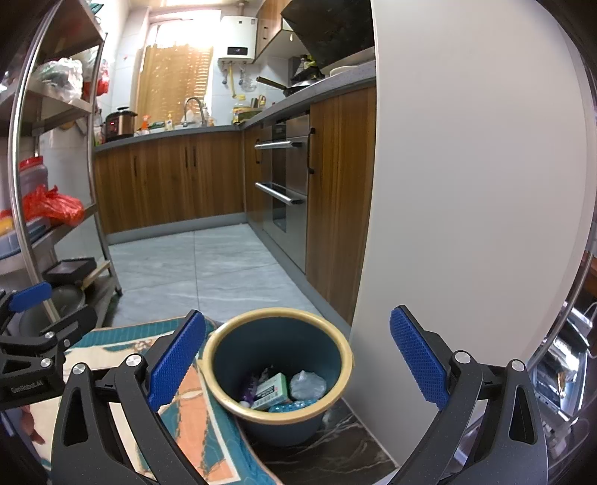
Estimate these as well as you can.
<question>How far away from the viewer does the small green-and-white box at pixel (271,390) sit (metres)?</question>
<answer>It's about 0.413 m away.</answer>
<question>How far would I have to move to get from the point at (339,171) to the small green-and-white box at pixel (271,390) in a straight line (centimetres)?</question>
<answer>About 55.7 cm apart.</answer>
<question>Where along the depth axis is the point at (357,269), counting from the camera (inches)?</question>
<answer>The point at (357,269) sits about 22.9 in away.</answer>
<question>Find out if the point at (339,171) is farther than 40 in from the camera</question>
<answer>nope</answer>
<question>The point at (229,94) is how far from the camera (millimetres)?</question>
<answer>About 1803 mm from the camera.</answer>
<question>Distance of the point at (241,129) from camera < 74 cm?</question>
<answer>nope</answer>
